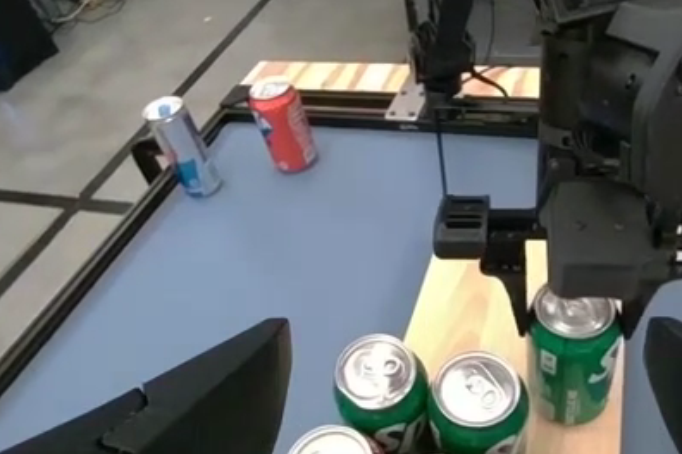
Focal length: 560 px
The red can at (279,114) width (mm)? I'd estimate 63 millimetres.
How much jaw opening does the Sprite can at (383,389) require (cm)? Around 7.8 centimetres across.
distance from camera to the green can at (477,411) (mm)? About 337 millimetres from the camera.
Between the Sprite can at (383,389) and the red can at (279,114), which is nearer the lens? The Sprite can sits closer.
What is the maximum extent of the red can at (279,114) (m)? Probably 0.133 metres.
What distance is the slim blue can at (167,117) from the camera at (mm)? The slim blue can at (167,117) sits about 714 millimetres away.
